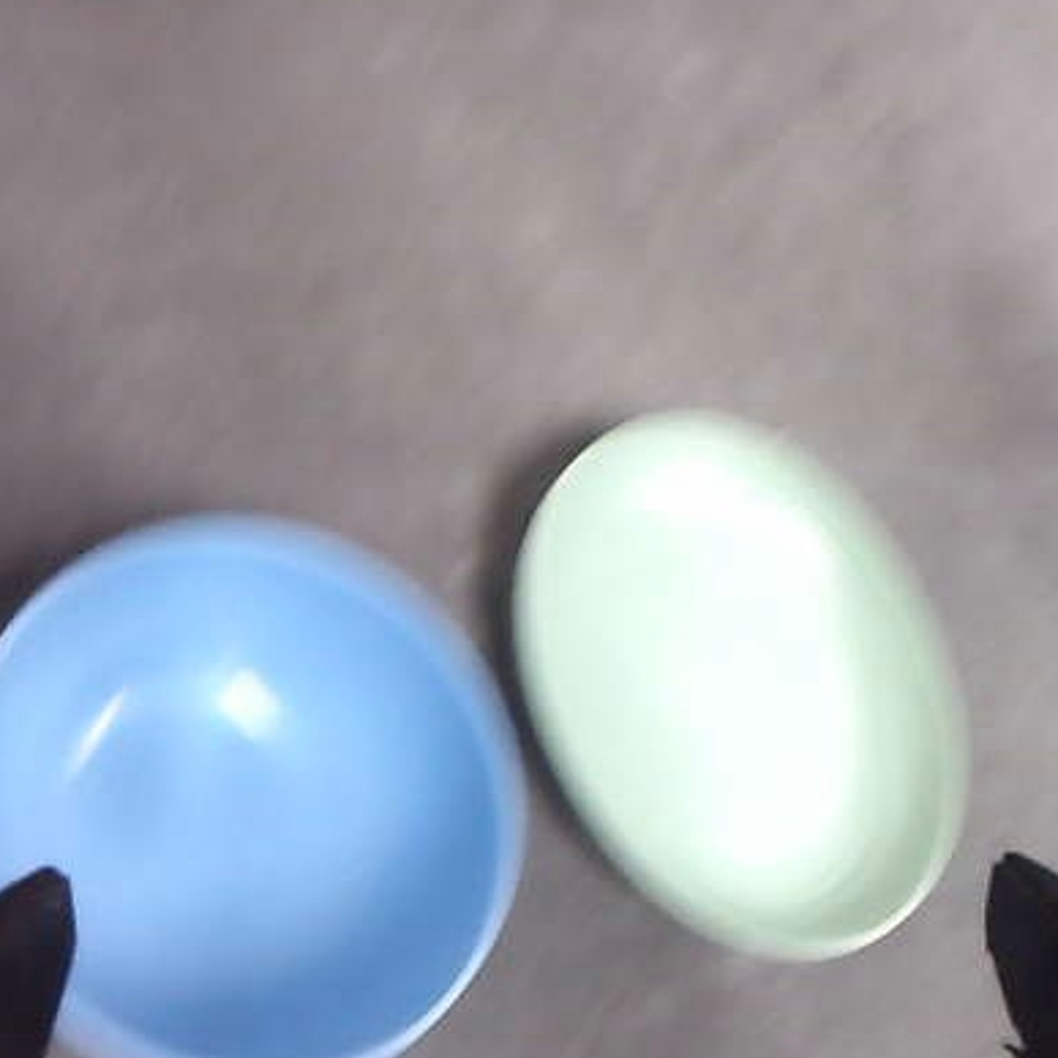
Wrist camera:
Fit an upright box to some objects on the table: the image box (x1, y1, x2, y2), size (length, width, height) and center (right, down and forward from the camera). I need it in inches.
- light green bowl: [513, 412, 968, 960]; [7.8, 7.5, 1.0]; [3.1, 2.2, 17.9] in

